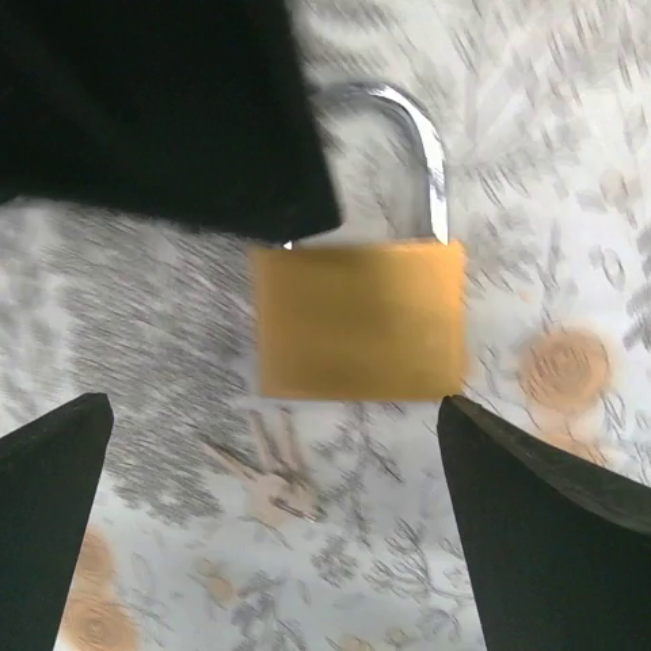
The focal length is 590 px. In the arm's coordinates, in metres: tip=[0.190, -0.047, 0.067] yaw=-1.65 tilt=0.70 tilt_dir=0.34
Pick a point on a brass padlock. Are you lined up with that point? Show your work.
Brass padlock: pixel (360, 319)
Spot straight below the gripper: (320, 358)
Offset right in the image ≈ 0.012 m
Offset up in the image ≈ 0.013 m
Image right, in the arm's axes = (cos(yaw), sin(yaw)) = (cos(-1.65), sin(-1.65)) = (-0.079, -0.997)
Image up, in the arm's axes = (-sin(yaw), cos(yaw)) = (0.997, -0.079)
Move = offset right × image right + offset up × image up = 0.012 × (-0.079, -0.997) + 0.013 × (0.997, -0.079) = (0.012, -0.013) m
Goal = tip + move = (0.190, -0.047) + (0.012, -0.013) = (0.202, -0.060) m
Distance to move = √(0.012² + (-0.013)²) = 0.018 m
Lined up (within 0.02 m)? 0.018 < 0.02, so yes
